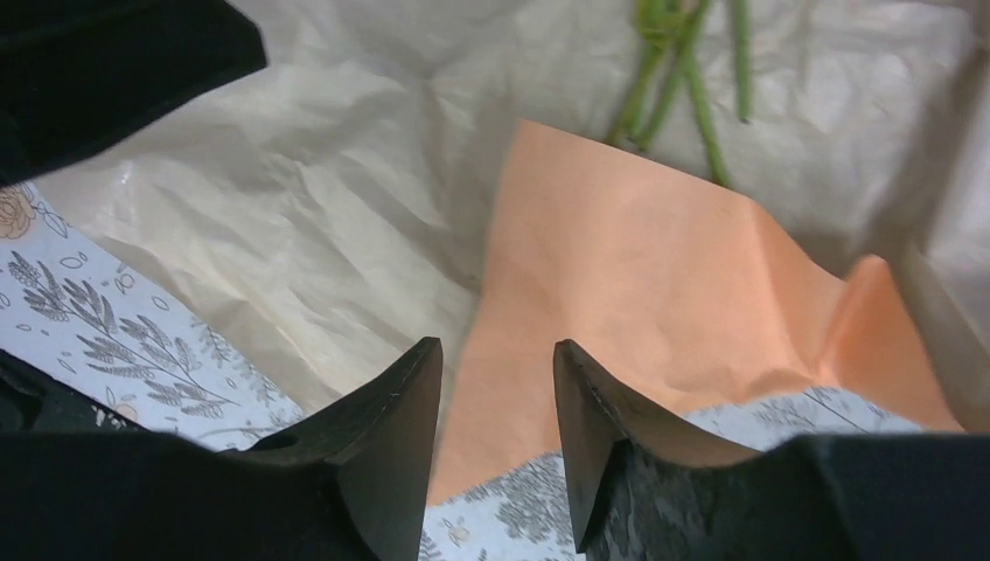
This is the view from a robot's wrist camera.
The axial distance from the jaws to the flower at (15, 205) is 7.8 cm.
The gap from the gripper tips to the paper at (648, 268) is around 9.4 cm.
With the gripper as reference, the flower at (15, 205) sits to the left.
